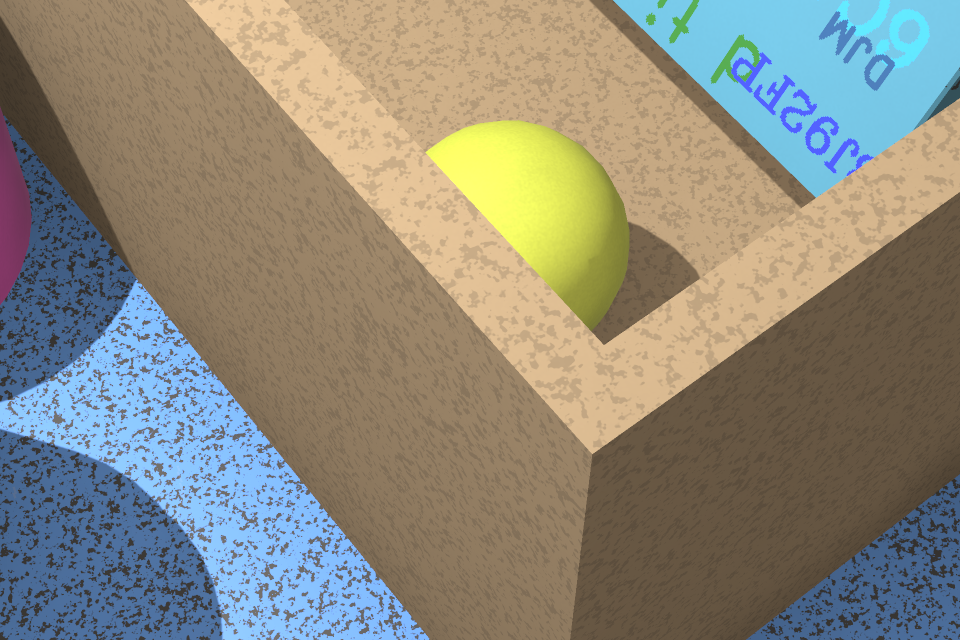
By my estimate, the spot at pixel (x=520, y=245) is 46 cm from the camera.
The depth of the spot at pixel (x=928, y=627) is 48 cm.
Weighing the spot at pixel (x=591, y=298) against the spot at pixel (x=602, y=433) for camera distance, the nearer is the spot at pixel (x=602, y=433).
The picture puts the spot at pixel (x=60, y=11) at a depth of 44 cm.
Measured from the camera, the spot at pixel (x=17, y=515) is 49 cm away.
